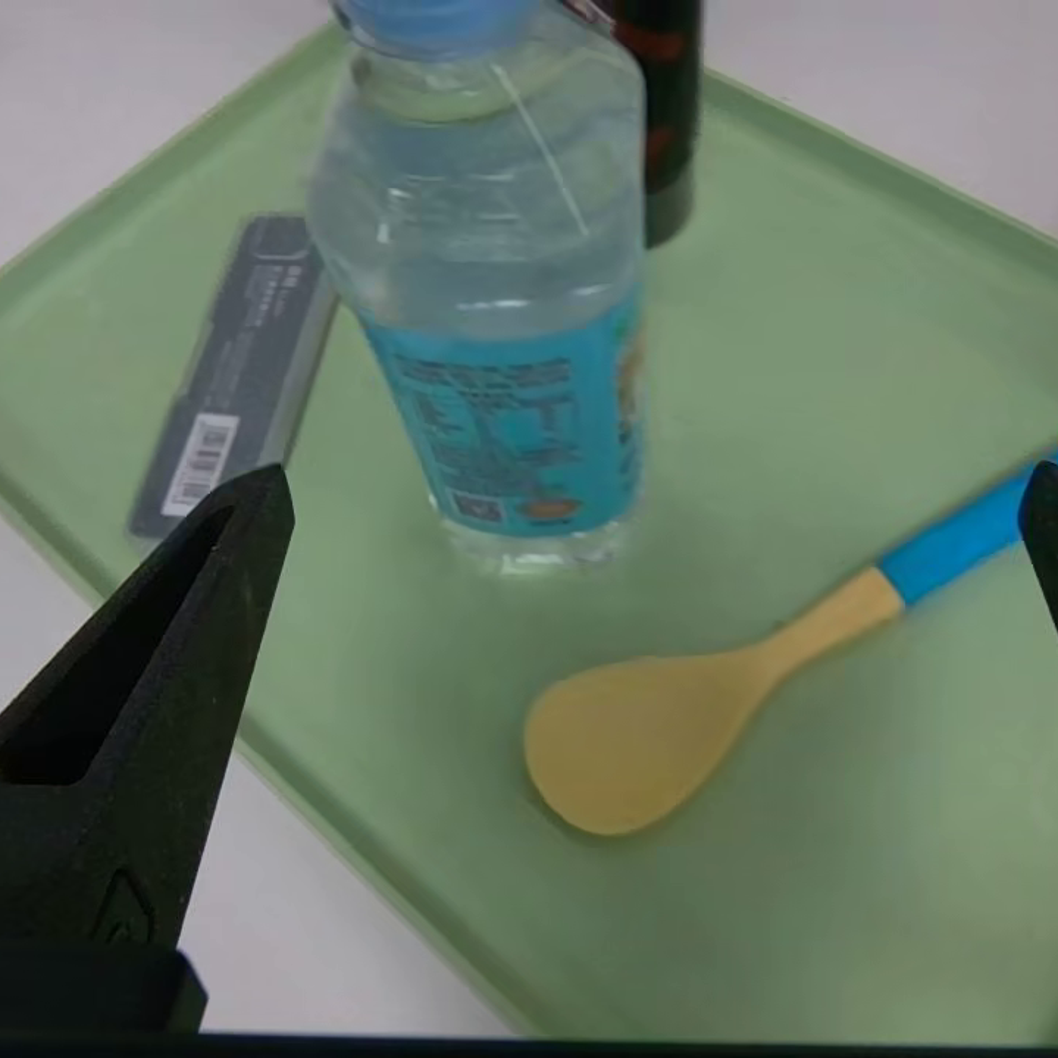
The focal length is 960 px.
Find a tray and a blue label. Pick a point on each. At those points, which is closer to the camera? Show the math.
Tray: at (886, 894), depth ≈ 22.4 cm
Blue label: at (520, 409), depth ≈ 19.3 cm
Depths: 19.3 < 22.4
Closer: blue label
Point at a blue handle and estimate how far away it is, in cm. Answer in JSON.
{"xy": [977, 531], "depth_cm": 24.5}
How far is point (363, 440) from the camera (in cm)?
29.2
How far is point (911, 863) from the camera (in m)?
0.226
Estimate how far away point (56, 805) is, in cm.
7.0
